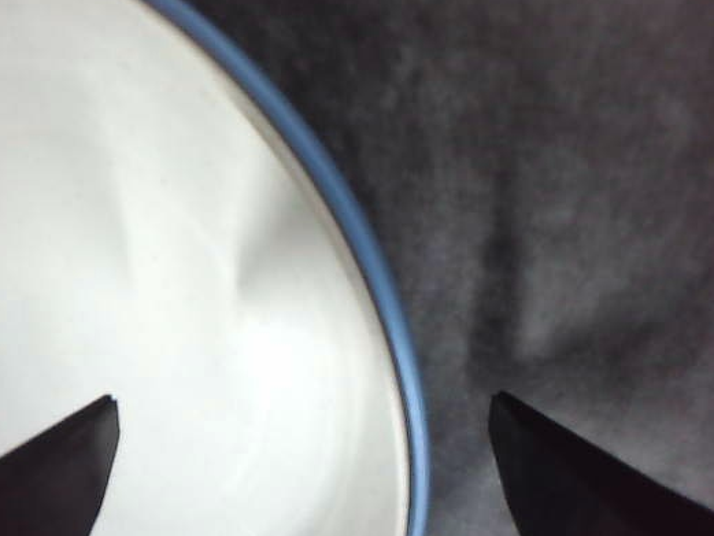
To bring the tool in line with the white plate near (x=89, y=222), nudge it left.
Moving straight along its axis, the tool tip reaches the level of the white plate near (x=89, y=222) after 5.1 centimetres.
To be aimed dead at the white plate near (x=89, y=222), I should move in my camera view up.
